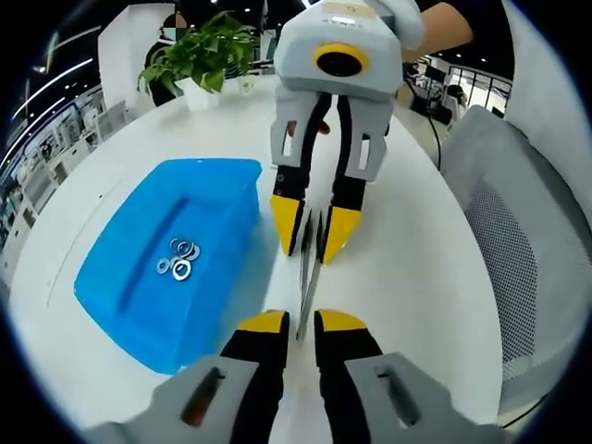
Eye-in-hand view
Estimate the distance from the camera to the surface at (446, 178). Answer: The camera's distance to the surface at (446, 178) comes out to 27.4 cm.
Estimate the distance from the camera to the surface at (242, 64). Answer: The camera's distance to the surface at (242, 64) comes out to 43.3 cm.
Estimate the distance from the camera to the surface at (205, 113). Answer: The camera's distance to the surface at (205, 113) comes out to 46.4 cm.
Estimate the distance from the camera to the surface at (156, 336). Answer: The camera's distance to the surface at (156, 336) comes out to 9.7 cm.
